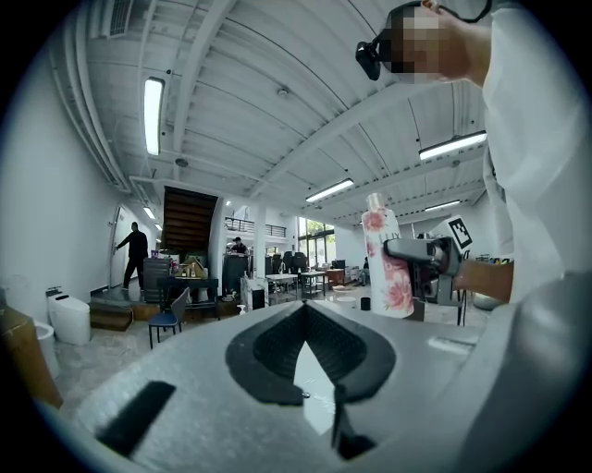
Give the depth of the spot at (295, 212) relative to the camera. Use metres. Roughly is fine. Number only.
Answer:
4.4
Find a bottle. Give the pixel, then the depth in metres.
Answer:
(388, 262), 0.2m
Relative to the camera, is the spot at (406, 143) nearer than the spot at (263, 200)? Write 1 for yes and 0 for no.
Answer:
1
